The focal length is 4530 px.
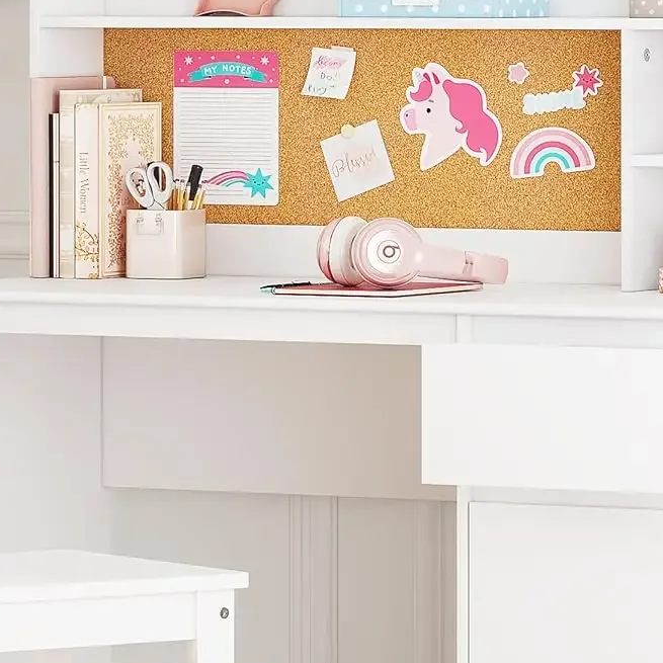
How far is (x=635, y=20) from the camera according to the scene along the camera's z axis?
601 centimetres

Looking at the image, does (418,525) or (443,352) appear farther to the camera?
(418,525)

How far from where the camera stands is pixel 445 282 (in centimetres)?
601

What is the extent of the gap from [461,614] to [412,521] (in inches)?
30.7

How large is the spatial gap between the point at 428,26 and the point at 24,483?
2.98ft

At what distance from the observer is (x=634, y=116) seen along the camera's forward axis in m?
6.05

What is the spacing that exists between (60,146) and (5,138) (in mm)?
486

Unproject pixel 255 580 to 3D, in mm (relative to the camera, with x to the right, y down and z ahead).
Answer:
(-112, 369, 6703)

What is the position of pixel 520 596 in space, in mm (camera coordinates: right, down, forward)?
(239, 334, 5700)

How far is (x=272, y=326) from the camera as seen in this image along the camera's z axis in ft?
19.1

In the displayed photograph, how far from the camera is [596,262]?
6.32 meters

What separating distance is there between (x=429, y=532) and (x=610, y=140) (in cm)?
65

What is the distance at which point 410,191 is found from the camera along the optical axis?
6.47m

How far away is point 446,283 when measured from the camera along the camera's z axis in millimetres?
5998

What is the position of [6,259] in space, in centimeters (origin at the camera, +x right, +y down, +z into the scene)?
(-49, -11, 687)

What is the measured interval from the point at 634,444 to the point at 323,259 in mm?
720

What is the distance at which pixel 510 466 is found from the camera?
5.44 meters

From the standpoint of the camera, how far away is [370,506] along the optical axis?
21.5ft

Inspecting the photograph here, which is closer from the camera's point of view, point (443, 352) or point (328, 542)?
point (443, 352)

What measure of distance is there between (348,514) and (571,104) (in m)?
0.71
